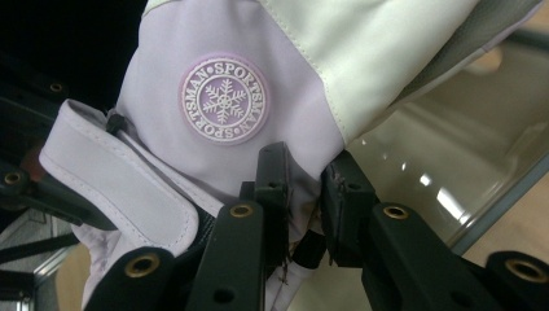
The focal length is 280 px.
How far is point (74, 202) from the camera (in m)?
0.120
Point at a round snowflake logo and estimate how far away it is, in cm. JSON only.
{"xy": [223, 93], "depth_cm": 9.4}
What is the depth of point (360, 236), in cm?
8.0
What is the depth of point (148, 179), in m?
0.096
